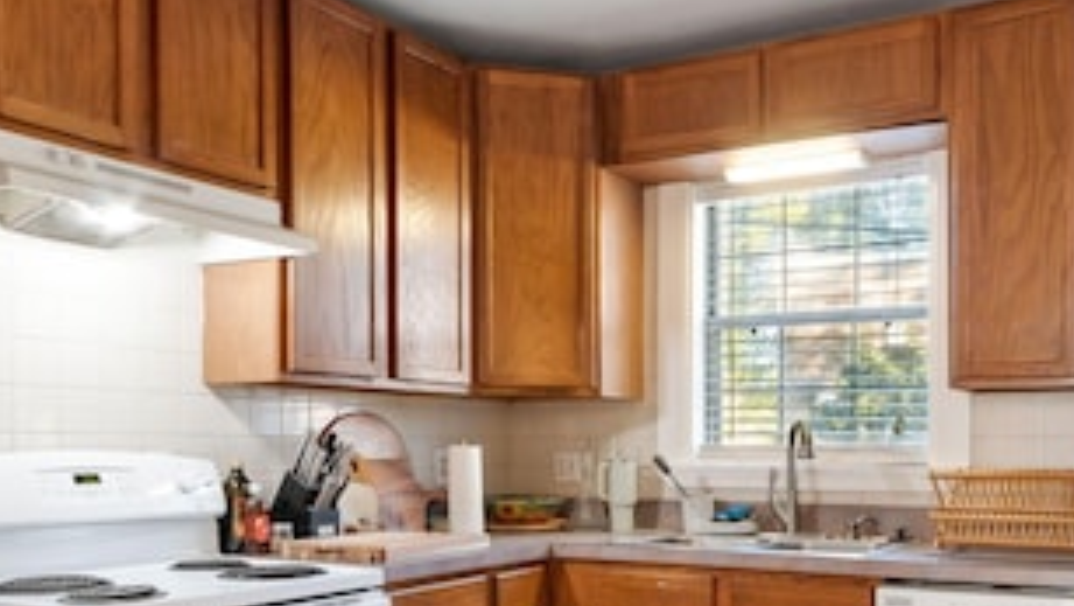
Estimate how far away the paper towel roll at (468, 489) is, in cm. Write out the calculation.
Edge pixels: (463, 443), (467, 536)
Physical size ≈ 28.7 cm
Apparent size = √((467 − 463)² + (536 − 443)²) = 93 px
Focal length ≈ 1050 px
Distance from the camera = focal length × physical size ÷ apparent size = 1050 × 28.7 ÷ 93 = 324.0 cm
